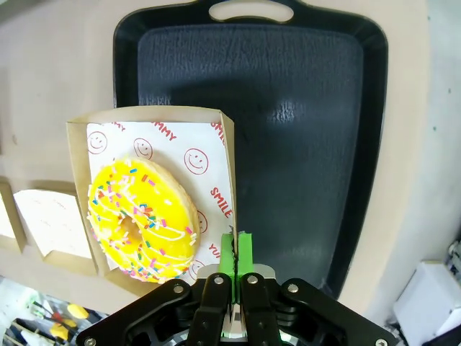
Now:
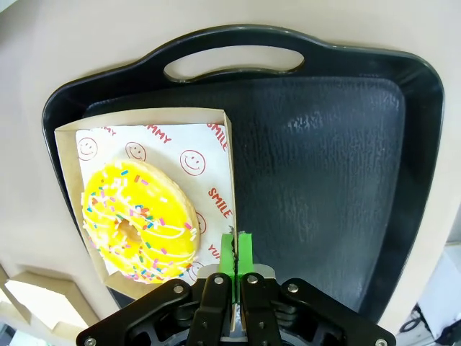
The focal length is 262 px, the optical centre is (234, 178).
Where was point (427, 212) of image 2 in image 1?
[390, 144]
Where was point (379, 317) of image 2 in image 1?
[355, 242]
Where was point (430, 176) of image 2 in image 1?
[383, 97]
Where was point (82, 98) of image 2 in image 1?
[148, 22]
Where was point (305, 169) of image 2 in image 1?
[292, 86]
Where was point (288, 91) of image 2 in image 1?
[283, 33]
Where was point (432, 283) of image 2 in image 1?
[413, 300]
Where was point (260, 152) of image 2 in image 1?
[262, 71]
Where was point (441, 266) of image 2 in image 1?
[422, 283]
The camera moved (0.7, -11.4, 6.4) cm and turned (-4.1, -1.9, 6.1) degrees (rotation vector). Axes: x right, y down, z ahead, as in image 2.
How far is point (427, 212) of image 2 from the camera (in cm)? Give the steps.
Match in image 1: (390, 144)
Lens distortion: too large to triangulate
Depth by eye: about 20.3 cm
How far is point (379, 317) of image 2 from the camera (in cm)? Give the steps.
Match in image 1: (355, 242)
Lens distortion: too large to triangulate
Depth by eye: about 23.2 cm
